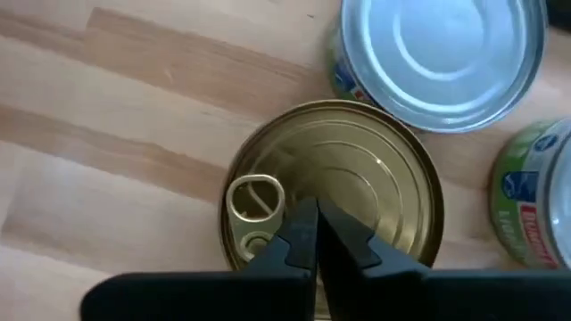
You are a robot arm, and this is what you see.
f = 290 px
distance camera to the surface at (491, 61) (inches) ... 4.5
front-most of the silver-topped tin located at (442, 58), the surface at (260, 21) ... silver-topped tin located at (442, 58)
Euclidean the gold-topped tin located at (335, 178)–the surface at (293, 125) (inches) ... 1.0
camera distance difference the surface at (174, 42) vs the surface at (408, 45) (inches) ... 0.9
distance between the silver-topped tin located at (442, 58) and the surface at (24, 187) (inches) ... 7.3
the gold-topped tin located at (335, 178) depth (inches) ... 4.3
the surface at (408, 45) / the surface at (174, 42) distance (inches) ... 4.1
